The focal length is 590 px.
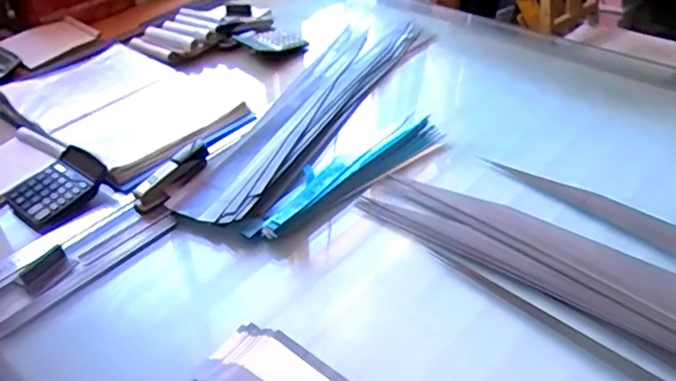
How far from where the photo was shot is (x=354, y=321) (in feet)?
2.59

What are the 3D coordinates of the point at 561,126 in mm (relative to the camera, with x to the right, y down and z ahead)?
(432, -124, 1140)

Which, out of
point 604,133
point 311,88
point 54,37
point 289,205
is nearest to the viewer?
point 289,205

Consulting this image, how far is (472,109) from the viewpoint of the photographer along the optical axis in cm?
115.8

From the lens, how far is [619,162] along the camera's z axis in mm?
1059

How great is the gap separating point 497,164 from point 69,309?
0.74 metres

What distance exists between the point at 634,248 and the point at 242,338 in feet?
1.80

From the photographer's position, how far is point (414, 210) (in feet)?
3.00

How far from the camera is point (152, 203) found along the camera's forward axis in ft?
3.21

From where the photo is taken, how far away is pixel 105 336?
2.685ft

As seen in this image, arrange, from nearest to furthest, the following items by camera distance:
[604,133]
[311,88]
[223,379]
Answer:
[223,379]
[604,133]
[311,88]

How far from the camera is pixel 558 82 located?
1322 millimetres

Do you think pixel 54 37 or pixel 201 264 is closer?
pixel 201 264

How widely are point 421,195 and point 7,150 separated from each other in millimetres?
782

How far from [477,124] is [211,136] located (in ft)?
1.66

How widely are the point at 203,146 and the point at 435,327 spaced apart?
543mm

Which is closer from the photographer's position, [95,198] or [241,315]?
[241,315]

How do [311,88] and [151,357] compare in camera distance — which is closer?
[151,357]

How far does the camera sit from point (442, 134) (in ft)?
3.64

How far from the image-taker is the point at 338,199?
95.1 centimetres

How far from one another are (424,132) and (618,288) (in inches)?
17.63

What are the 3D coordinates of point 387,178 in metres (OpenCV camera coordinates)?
(0.085, -0.021, 1.011)

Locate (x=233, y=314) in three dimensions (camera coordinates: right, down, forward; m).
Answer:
(-0.149, 0.176, 0.842)
